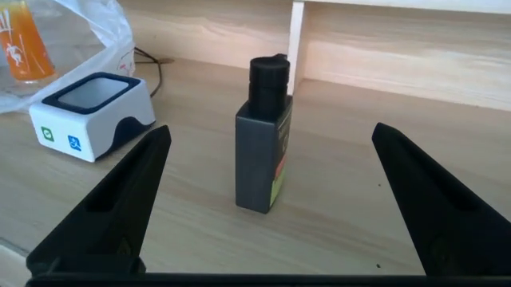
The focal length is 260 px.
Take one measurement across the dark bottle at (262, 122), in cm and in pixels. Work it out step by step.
True size ≈ 14.3 cm
Opposite edges: (253, 210), (270, 56)
Apparent size = √((270 - 253)² + (210 - 56)²) = 155 px
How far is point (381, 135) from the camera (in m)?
0.115
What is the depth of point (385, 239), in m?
0.244
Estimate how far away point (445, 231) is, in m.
0.077
